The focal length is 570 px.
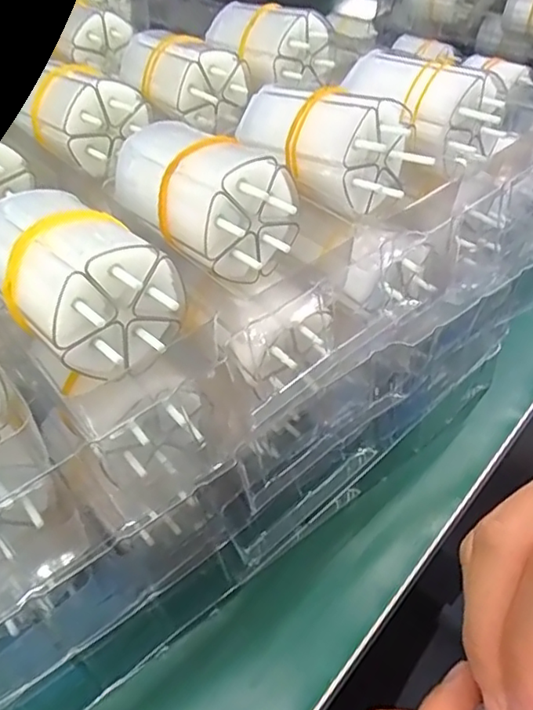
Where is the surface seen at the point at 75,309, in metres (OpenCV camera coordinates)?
(-0.049, -0.012, 0.145)

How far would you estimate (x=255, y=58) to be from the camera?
10.56 inches

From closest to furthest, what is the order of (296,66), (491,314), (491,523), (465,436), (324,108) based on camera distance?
(491,523), (324,108), (491,314), (296,66), (465,436)

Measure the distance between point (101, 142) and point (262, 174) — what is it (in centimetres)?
9.1

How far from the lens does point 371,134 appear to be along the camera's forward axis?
18.9 cm

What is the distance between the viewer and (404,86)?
0.22 m

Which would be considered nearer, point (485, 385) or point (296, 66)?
point (296, 66)

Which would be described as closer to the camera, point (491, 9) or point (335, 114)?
point (335, 114)

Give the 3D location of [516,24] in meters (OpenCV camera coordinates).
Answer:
(0.243, -0.321, 0.554)

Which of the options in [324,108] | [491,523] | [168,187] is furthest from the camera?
[324,108]

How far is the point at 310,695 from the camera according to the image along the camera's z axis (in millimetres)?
217

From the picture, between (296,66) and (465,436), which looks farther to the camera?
(465,436)

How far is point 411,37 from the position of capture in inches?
22.94

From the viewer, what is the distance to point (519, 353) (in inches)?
12.75

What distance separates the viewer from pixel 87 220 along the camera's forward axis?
0.514 ft

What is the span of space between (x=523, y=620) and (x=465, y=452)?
0.17 meters

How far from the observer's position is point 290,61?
26.4 centimetres

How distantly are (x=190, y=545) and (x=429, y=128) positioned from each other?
0.17 m

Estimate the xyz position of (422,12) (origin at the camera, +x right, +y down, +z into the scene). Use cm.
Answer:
(16.2, -35.7, 59.5)

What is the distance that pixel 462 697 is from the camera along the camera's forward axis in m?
0.15

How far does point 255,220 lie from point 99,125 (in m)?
0.09

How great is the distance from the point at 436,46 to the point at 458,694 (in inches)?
22.31

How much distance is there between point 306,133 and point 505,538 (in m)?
0.15
